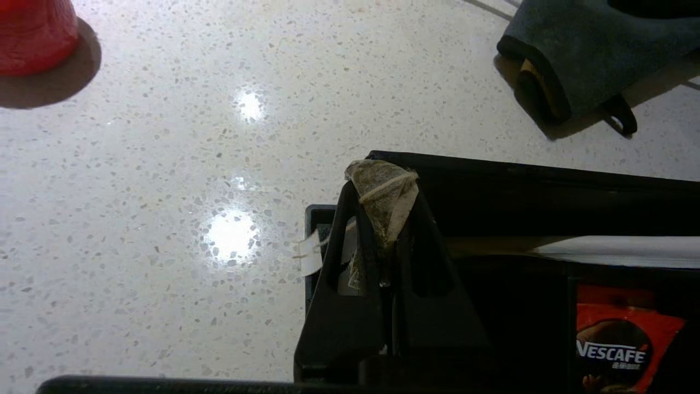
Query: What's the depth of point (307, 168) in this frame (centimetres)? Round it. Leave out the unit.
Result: 23
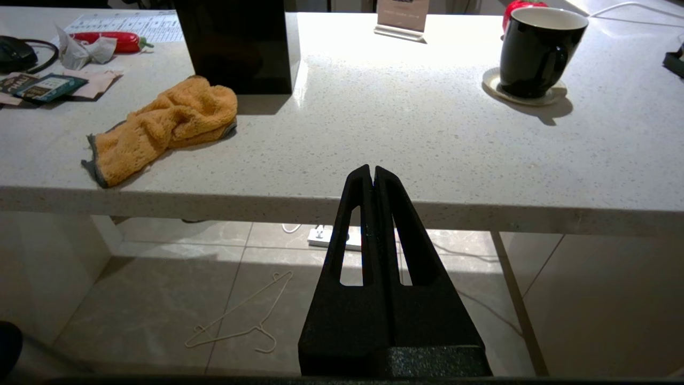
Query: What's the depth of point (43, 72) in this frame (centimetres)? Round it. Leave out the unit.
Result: 55
